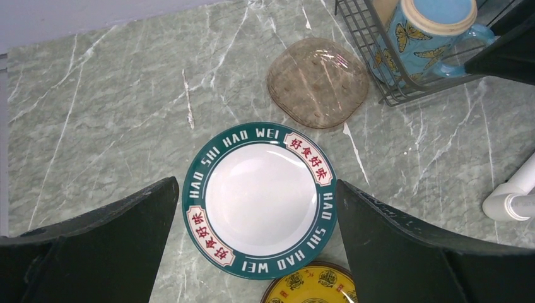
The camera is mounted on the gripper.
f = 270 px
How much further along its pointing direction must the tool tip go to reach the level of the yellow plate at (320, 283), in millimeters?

10 mm.

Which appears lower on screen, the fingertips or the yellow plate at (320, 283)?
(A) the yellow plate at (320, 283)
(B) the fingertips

A

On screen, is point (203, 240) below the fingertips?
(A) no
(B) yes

B

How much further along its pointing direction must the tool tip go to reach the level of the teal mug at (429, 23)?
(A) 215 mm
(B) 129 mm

A

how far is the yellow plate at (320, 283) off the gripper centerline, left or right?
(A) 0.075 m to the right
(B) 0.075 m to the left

A

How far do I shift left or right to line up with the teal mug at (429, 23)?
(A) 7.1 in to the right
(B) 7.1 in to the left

A

